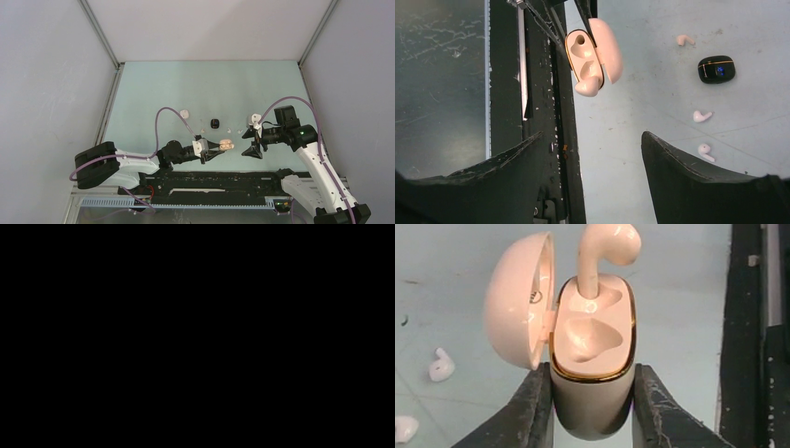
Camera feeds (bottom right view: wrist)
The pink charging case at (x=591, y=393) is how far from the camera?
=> That's 12.2 cm.
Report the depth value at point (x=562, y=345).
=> I'd say 12.8 cm.
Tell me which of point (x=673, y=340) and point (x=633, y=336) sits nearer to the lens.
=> Point (x=633, y=336) is nearer.
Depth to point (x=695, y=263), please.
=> 42.2 cm from the camera.
